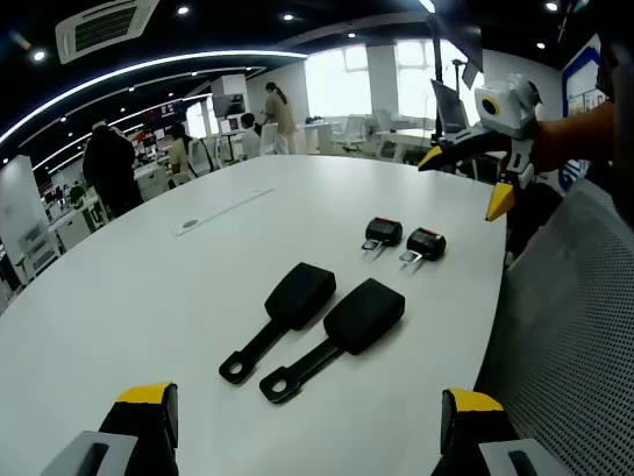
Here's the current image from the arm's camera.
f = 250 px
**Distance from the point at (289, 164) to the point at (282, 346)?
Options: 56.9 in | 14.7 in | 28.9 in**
28.9 in

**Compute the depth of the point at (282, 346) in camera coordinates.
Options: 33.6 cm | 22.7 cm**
22.7 cm

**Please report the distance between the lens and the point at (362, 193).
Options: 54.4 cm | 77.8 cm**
54.4 cm

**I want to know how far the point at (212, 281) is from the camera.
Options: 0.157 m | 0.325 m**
0.325 m

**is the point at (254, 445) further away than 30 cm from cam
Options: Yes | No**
No

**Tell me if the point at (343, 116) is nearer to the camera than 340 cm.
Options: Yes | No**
No

